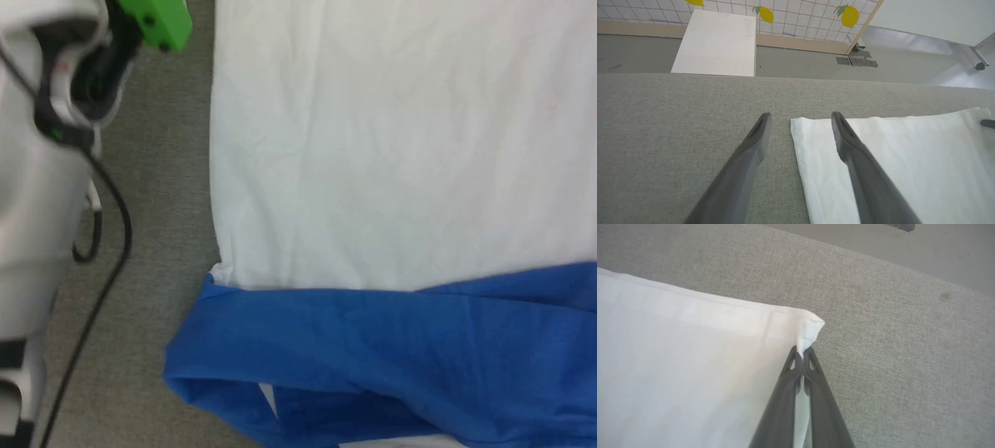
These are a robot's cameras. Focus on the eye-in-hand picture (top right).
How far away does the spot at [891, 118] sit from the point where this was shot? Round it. 21 cm
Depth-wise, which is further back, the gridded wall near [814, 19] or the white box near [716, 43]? The gridded wall
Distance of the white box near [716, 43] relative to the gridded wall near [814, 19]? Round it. 39 cm
